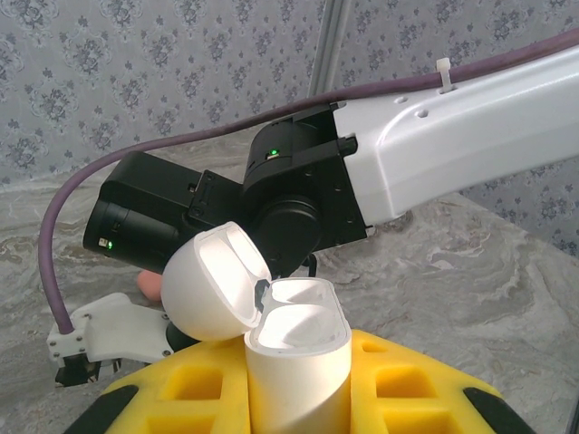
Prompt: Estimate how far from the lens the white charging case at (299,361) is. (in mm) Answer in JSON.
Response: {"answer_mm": 61}

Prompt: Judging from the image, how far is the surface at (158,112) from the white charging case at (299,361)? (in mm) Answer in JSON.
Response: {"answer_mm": 673}

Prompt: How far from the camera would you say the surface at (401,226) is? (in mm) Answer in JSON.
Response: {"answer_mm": 597}

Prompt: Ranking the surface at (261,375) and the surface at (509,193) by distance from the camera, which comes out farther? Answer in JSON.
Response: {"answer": "surface at (509,193)"}

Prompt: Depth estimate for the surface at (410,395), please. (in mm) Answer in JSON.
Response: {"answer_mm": 70}

